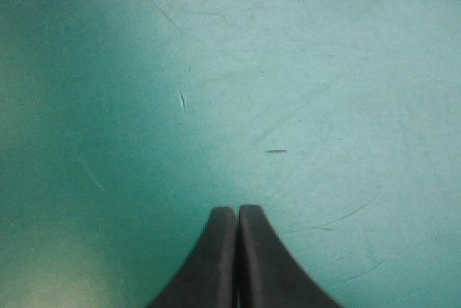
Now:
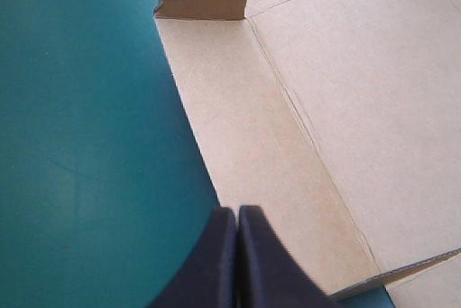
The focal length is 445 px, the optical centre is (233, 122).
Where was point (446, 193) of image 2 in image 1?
[421, 24]
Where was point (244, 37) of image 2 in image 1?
out of view
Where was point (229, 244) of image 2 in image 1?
on the gripper
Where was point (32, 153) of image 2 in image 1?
out of view
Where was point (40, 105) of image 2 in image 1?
out of view
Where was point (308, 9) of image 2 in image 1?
out of view
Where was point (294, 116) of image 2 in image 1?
out of view
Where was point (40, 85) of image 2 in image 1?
out of view
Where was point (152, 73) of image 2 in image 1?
out of view
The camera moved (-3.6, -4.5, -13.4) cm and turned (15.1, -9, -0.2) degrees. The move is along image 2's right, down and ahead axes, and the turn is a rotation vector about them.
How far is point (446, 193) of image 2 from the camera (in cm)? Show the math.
Same point in image 1: (421, 24)
Lens distortion: small
With the camera's turn undone = (421, 24) rotated by (-15.1, 9, 0.2) degrees = (505, 141)
Parallax in x = 505 - 446 = 59 px
Pixels from centre = 505 - 233 = 272 px
Depth = (focal length * move right - pixels from centre * move ahead) / parallax = (445 * (-3.6) - 272 * (-13.4)) / 59 = (-1602 - (-3644.8)) / 59 = 2042.8 / 59 = 34.6 cm
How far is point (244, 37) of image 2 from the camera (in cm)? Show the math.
Same point in image 1: out of view, so can't triangulate
Estimated depth: about 43.6 cm
